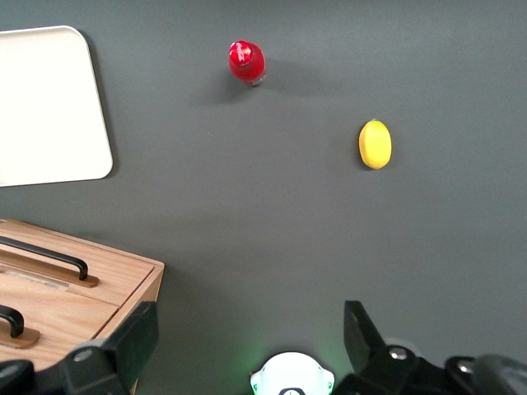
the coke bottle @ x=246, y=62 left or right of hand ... Left.
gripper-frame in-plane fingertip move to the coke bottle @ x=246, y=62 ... 0.8 inches to the left and 8.0 inches up.
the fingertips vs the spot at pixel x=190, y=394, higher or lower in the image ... Higher.
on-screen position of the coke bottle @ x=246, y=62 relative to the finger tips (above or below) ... Above.
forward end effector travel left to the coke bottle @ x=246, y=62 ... 12.3 inches.
